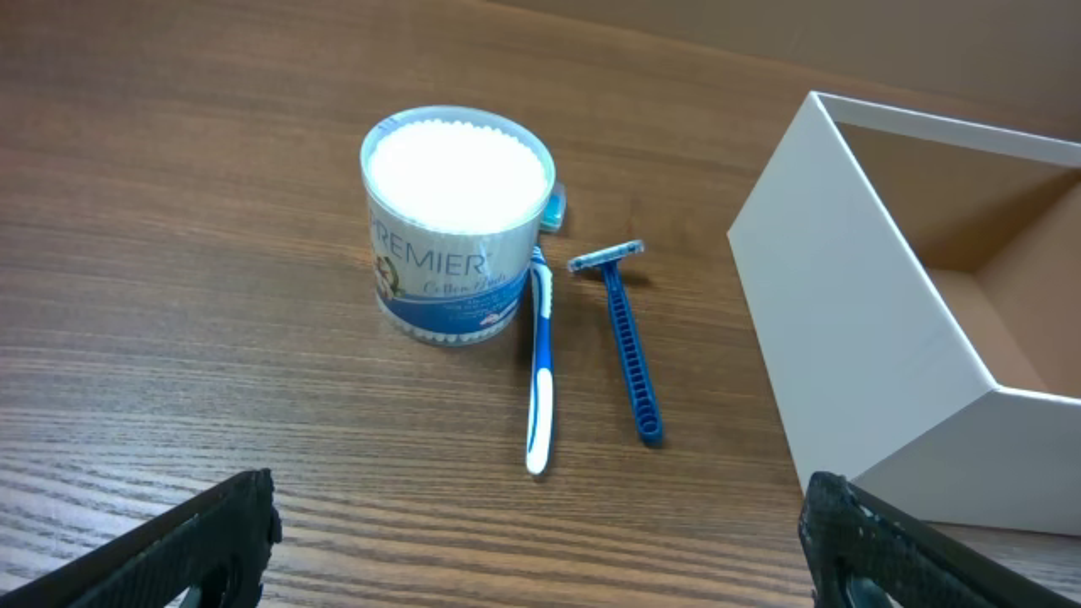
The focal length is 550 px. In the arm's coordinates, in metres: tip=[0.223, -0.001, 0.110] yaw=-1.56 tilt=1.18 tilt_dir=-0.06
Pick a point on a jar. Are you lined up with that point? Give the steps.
Jar: at (460, 227)
Going straight down, the gripper lands: below the image
Gap right in the image ~ -0.024 m
Gap up in the image ~ 0.120 m
Image right, in the arm's axes = (cos(yaw), sin(yaw)) = (cos(-1.56), sin(-1.56)) = (0.011, -1.000)
Image up, in the arm's axes = (-sin(yaw), cos(yaw)) = (1.000, 0.011)
Move = gap right * image right + gap up * image up = -0.024 * (0.011, -1.000) + 0.120 * (1.000, 0.011) = (0.120, 0.025) m
New position = tip + move = (0.223, -0.001) + (0.120, 0.025) = (0.343, 0.024) m
Distance to move = sqrt(0.120**2 + 0.025**2) = 0.123 m
Lined up (within 0.02 m)? 0.123 >= 0.02, so no
